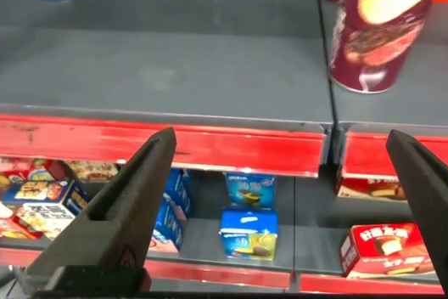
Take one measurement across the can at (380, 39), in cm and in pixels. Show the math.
Physical size ≈ 6.1 cm
Edges: (334, 32), (410, 45)
Apparent size = √((410 - 334)² + (45 - 32)²) = 77 px
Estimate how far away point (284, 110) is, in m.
0.237
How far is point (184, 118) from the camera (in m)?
0.236
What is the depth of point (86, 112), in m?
0.242
